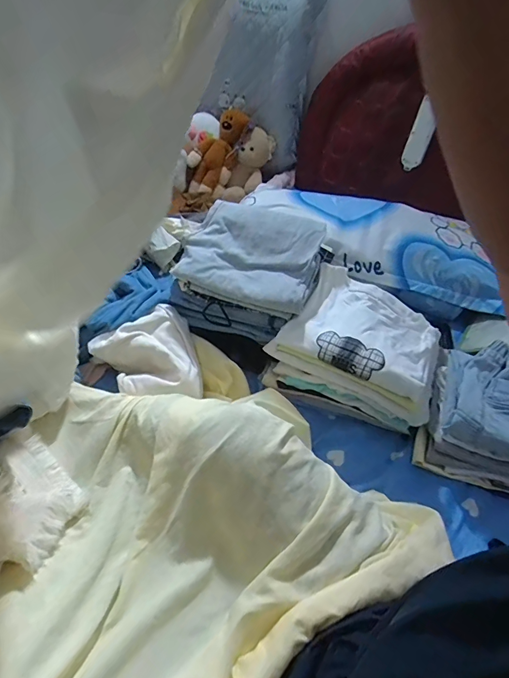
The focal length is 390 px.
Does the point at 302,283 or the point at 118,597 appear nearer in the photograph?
the point at 118,597

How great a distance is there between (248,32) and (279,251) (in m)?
0.863

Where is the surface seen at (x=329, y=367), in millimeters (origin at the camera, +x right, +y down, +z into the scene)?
(129, 49, 672)

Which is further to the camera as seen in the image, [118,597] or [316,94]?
[316,94]

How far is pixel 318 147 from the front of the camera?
50.62 inches

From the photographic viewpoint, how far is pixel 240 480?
1.631 ft

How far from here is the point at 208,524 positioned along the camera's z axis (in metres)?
0.504

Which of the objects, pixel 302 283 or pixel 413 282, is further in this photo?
pixel 413 282

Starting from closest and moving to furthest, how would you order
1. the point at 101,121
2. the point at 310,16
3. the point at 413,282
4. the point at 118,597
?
the point at 101,121 < the point at 118,597 < the point at 413,282 < the point at 310,16

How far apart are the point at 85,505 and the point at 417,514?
0.495 m

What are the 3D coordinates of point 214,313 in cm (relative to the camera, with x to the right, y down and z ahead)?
(-7.8, -5.0, 76.0)

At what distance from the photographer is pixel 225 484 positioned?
0.504 metres

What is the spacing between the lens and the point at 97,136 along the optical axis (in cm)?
20.0

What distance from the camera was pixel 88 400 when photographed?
2.165ft

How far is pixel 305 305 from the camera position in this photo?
0.723m

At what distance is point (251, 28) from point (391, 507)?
4.343 ft

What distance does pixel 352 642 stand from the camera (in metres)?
0.384

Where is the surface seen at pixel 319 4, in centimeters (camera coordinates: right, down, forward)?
(17.9, -92.3, 106.6)

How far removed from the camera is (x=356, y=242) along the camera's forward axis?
0.946 metres

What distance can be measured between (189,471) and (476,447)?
1.521 ft

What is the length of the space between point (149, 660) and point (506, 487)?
1.964 feet

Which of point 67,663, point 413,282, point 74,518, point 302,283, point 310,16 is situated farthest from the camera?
point 310,16

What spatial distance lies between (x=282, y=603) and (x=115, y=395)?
1.345 ft
